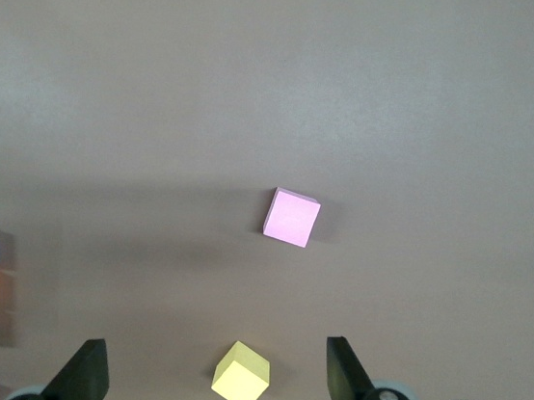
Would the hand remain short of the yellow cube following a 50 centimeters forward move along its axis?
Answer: No
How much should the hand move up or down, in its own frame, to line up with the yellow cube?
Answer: 23.3 centimeters down
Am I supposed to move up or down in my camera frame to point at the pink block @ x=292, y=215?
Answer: Up
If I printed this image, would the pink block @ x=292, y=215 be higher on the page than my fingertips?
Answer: Yes
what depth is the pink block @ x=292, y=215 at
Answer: 49.4 centimeters
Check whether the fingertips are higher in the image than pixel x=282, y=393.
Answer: Yes
